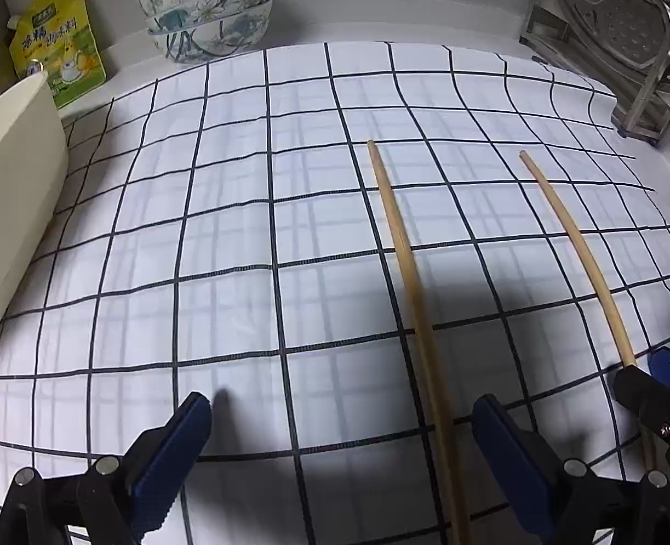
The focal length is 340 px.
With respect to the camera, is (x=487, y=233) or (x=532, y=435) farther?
(x=487, y=233)

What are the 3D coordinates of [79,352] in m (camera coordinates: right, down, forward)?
(-0.124, 0.035, 0.125)

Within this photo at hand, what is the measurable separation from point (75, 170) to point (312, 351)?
0.230 metres

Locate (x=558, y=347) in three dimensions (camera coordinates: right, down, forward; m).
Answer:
(0.101, 0.032, 0.124)

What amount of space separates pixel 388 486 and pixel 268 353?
0.068m

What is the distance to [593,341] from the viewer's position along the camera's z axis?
12.4 cm

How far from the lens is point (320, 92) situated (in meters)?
0.216

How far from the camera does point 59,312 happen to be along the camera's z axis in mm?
136

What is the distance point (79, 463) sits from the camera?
9.8 centimetres

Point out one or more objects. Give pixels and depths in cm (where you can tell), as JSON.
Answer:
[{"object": "steel rack", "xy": [639, 66]}, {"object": "yellow spout pouch", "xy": [57, 45]}, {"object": "white cloth", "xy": [232, 242], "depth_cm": 15.3}]

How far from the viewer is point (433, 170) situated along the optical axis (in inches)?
6.96

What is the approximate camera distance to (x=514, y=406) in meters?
0.113

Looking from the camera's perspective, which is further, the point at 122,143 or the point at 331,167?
the point at 122,143

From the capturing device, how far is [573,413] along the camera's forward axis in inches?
4.27

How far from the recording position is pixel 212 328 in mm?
131

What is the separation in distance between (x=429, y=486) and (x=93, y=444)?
0.140 m

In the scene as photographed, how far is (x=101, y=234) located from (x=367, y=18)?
36.6 centimetres

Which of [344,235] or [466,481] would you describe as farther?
[344,235]
